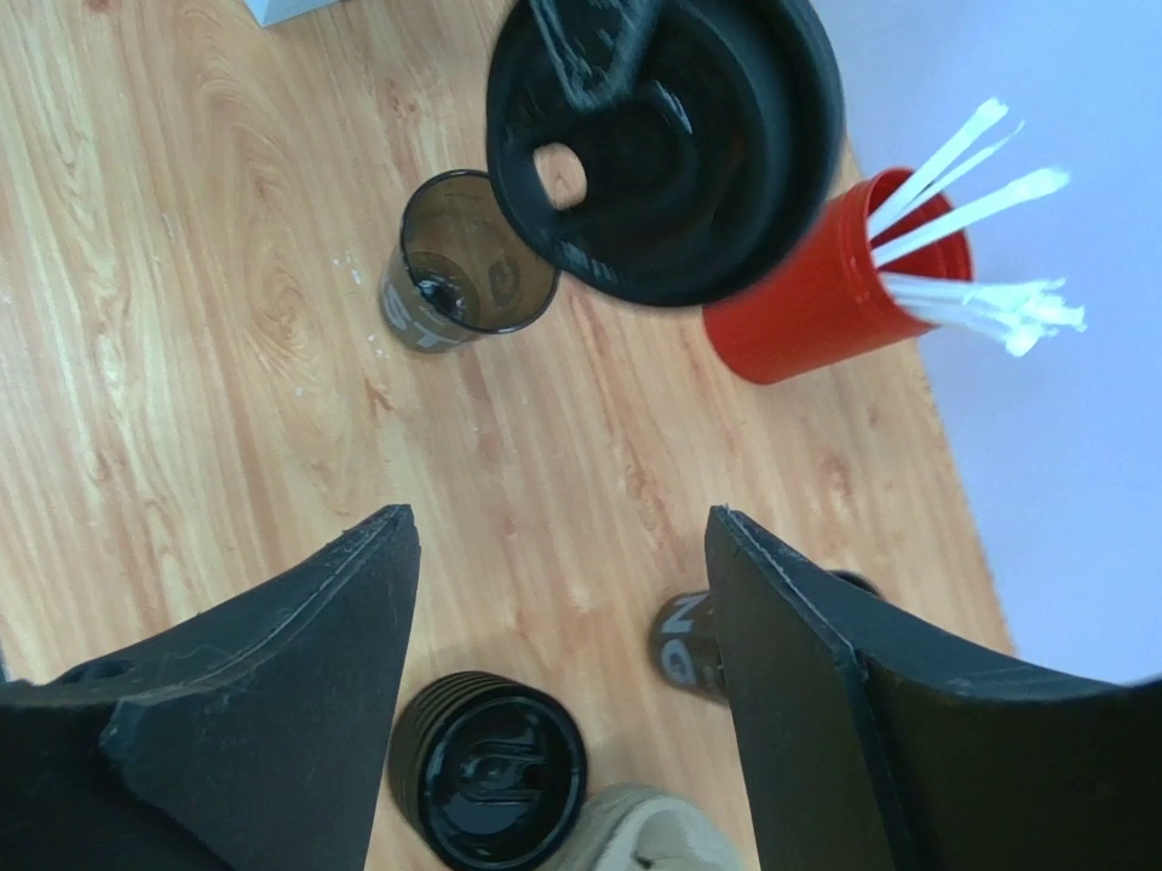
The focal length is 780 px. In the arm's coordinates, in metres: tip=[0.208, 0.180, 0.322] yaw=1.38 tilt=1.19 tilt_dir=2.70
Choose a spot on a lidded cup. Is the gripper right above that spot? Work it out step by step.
Lidded cup: at (490, 788)
Going straight down, the gripper lands at: (266, 585)
Error right in the image ~ 0.103 m
Error up in the image ~ -0.099 m
Image right, in the arm's axes = (cos(yaw), sin(yaw)) = (cos(1.38), sin(1.38)) = (0.190, 0.982)
Image up, in the arm's axes = (-sin(yaw), cos(yaw)) = (-0.982, 0.190)
Move = error right * image right + error up * image up = 0.103 * (0.190, 0.982) + (-0.099) * (-0.982, 0.190) = (0.117, 0.082) m
New position = tip + move = (0.208, 0.180) + (0.117, 0.082) = (0.325, 0.262) m
Distance to move = sqrt(0.117**2 + 0.082**2) = 0.143 m
Lined up (within 0.02 m)? 0.143 >= 0.02, so no
